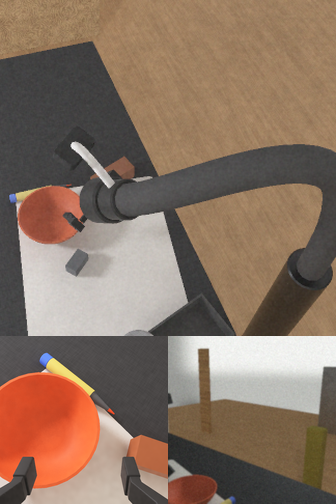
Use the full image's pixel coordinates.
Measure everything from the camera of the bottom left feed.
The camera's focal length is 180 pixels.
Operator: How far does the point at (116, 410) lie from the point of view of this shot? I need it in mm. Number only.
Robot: 260
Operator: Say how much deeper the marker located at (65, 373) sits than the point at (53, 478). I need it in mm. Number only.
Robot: 47
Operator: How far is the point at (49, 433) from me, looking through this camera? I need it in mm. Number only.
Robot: 237
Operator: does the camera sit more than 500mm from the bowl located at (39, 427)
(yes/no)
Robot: no
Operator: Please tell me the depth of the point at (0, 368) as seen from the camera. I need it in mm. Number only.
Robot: 258
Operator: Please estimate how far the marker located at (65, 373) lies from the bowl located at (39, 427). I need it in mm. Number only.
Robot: 81
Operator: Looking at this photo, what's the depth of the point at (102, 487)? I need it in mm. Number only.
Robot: 231
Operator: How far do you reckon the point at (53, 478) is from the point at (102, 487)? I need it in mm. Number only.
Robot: 68
